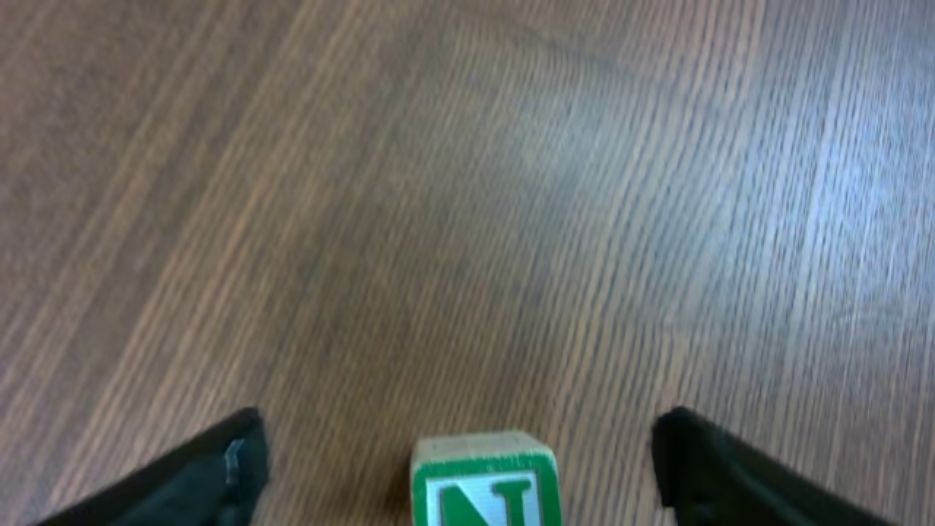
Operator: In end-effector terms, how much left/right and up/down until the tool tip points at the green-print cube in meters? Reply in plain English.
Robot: Lining the jaws up with the green-print cube requires a translation of 0.004 metres right and 0.007 metres down.
